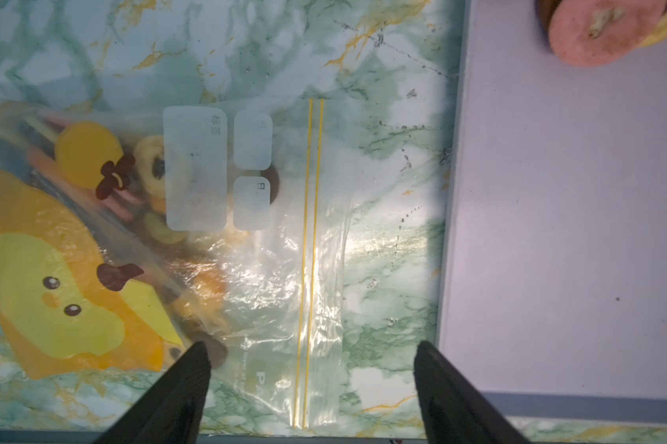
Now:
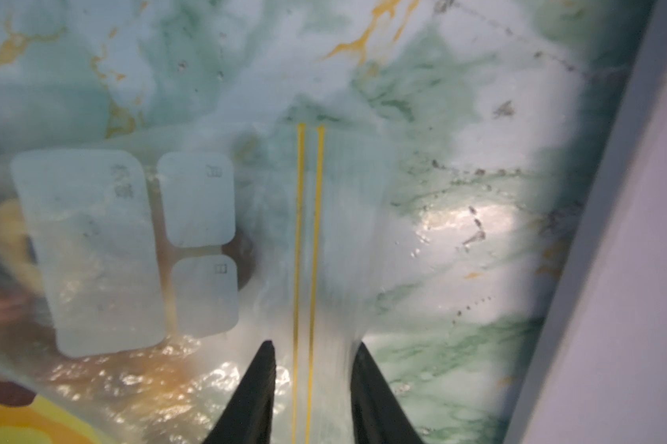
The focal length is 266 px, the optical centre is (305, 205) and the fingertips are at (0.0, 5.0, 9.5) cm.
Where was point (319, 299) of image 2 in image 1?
[318, 214]
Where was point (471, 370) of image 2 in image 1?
[415, 264]
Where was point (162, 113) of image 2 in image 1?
[232, 95]
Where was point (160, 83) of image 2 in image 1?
[234, 78]
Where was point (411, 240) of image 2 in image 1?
[371, 169]
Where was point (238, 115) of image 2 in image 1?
[276, 95]
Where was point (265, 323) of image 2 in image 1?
[285, 229]
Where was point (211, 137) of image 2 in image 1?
[262, 105]
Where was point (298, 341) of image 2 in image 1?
[306, 245]
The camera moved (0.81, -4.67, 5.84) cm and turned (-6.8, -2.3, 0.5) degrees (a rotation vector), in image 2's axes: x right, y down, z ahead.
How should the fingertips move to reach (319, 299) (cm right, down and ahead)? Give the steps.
Same point in image 1: (318, 214)
Lens distortion: small
Without the rotation = (318, 214) rotated by (6.8, 2.3, -0.5) degrees = (329, 182)
Parallax in y = 182 - 299 = -117 px
Pixels from centre = 182 - 205 = -23 px
Depth = (focal length * move down - pixels from centre * move ahead) / parallax = (266 * (-4.67) - (-23) * 5.84) / (-117) = (-1242.22 - (-134.32)) / (-117) = -1107.9 / (-117) = 9.5 cm
Right of the camera ≈ 0.5 cm
Down from the camera ≈ 3.1 cm
Offset = (right, down, depth) - fingertips = (0.5, 3.1, 9.5) - (0.0, 5.0, 9.5) = (0.5, -1.9, 0.0) cm
Would the fingertips close on that exact spot? maybe
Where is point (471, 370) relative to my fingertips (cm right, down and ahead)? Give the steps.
Same point in image 1: (415, 264)
Lens distortion: small
Without the rotation = (415, 264) rotated by (6.8, 2.3, -0.5) degrees = (426, 231)
Parallax in y = 231 - 370 = -139 px
Pixels from centre = 231 - 205 = 26 px
Depth = (focal length * move down - pixels from centre * move ahead) / parallax = (266 * (-4.67) - 26 * 5.84) / (-139) = (-1242.22 - 151.84) / (-139) = -1394.06 / (-139) = 10.0 cm
Right of the camera ≈ 6.2 cm
Down from the camera ≈ 5.8 cm
Offset = (right, down, depth) - fingertips = (6.2, 5.8, 10.0) - (0.0, 5.0, 9.5) = (6.2, 0.8, 0.5) cm
Would the fingertips close on that exact spot? no
